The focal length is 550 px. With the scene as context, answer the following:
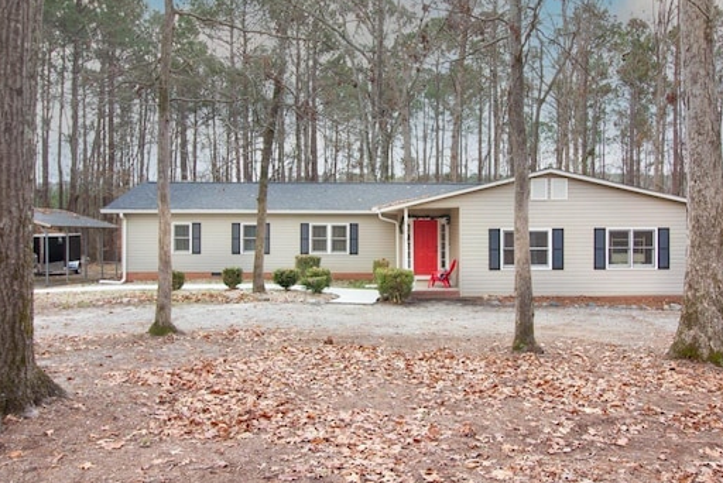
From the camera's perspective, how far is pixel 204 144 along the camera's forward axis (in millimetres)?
32365

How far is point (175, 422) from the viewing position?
4825 mm

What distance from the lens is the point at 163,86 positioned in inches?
341

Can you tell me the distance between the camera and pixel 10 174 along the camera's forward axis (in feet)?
14.8

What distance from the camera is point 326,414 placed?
5189 millimetres

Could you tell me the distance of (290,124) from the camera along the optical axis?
29240 millimetres

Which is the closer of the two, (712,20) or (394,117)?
(712,20)

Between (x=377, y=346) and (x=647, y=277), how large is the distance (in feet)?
33.9

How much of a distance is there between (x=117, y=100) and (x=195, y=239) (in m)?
12.0

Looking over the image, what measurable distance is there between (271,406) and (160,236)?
4.67 metres

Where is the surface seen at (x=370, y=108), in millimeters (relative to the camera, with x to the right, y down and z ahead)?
(492, -7025, 28885)

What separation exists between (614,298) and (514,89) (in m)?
9.75

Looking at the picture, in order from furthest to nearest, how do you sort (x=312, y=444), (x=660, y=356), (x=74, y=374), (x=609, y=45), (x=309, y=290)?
1. (x=609, y=45)
2. (x=309, y=290)
3. (x=660, y=356)
4. (x=74, y=374)
5. (x=312, y=444)

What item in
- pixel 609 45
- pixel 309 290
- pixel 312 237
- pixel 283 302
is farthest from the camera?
pixel 609 45

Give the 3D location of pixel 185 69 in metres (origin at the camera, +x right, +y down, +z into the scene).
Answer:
(-3.10, -3.03, 9.80)

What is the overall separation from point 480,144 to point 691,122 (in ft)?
85.3

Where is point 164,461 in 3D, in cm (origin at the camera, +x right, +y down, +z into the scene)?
(-137, 153, 399)

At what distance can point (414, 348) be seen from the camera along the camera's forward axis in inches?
340

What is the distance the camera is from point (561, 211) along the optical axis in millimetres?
15497

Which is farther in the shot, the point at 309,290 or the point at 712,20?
the point at 309,290

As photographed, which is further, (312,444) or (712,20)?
(712,20)

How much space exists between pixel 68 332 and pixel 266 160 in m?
6.63

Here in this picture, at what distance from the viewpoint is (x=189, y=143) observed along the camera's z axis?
32456mm
